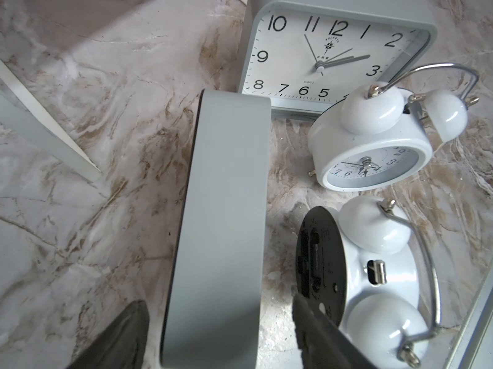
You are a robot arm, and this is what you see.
The along-axis distance from the fingertips to the clock seen at (315, 48) works out to 14.1 cm.
To be in line with the clock seen at (315, 48), the fingertips should slide 7.9 cm right.
The TCP, moving up or down in the tool frame to center on the clock seen at (315, 48), needs to go 11.0 cm up.
